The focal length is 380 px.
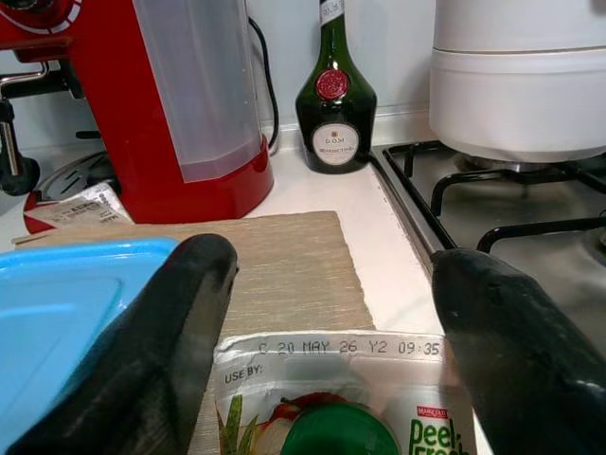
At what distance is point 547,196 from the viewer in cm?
37.3

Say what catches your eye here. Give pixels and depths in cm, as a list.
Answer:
- fruit pouch (335, 407): 9.2 cm

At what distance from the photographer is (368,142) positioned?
0.494 metres

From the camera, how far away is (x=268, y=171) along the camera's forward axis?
467 millimetres

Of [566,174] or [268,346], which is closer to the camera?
[268,346]

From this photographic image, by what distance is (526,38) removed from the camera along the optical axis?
1.016 ft

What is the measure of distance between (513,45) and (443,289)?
311mm

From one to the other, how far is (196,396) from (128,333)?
0.068 ft

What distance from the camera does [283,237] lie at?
370 mm

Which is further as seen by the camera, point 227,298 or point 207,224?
point 207,224

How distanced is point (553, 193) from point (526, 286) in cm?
36.8

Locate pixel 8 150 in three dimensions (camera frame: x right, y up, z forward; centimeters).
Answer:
(-30.0, 7.4, 38.8)

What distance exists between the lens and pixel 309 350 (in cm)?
9.7

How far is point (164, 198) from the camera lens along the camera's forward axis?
1.287 feet

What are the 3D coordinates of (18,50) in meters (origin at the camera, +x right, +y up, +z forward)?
(-0.253, 0.152, 0.339)

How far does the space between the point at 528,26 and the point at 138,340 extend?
14.43 inches

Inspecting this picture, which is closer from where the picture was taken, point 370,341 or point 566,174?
point 370,341

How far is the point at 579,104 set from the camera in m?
0.320
